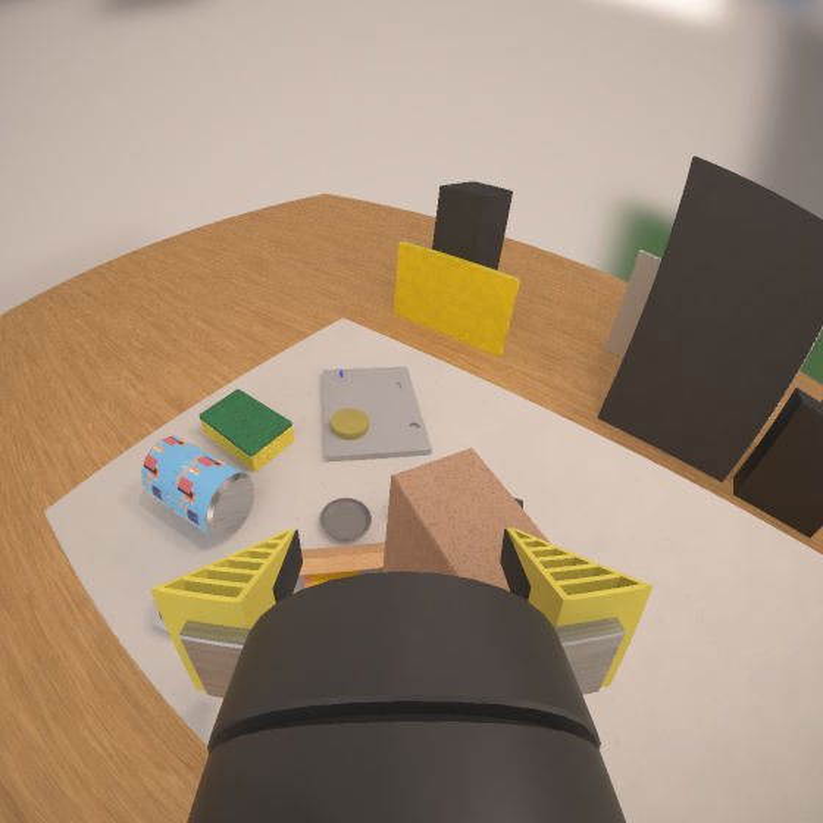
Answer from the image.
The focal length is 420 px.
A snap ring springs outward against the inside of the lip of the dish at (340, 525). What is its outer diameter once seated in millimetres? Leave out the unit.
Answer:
51
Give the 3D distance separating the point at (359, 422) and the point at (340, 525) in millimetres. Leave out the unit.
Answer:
142
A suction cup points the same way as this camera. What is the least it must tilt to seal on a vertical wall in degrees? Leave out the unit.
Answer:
41
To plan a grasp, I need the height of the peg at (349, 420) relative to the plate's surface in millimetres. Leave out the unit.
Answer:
10
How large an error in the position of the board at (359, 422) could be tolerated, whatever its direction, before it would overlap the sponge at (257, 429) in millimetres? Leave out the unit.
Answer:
39
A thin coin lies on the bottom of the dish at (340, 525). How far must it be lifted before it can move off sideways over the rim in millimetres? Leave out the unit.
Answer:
6
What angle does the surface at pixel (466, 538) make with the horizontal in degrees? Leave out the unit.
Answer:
0
